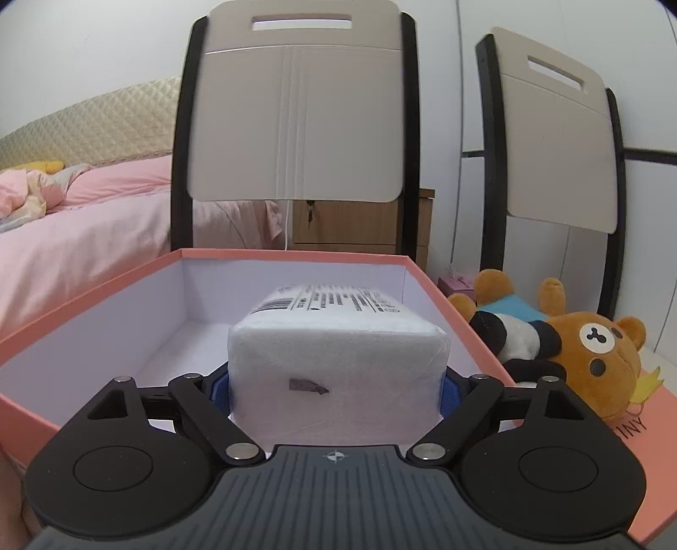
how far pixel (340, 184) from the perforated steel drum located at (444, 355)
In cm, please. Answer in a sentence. The camera can't see the perforated steel drum from here.
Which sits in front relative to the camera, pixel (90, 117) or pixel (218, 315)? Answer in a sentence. Pretty sure it's pixel (218, 315).
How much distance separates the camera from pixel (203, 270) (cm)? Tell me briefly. Around 40.2 cm.
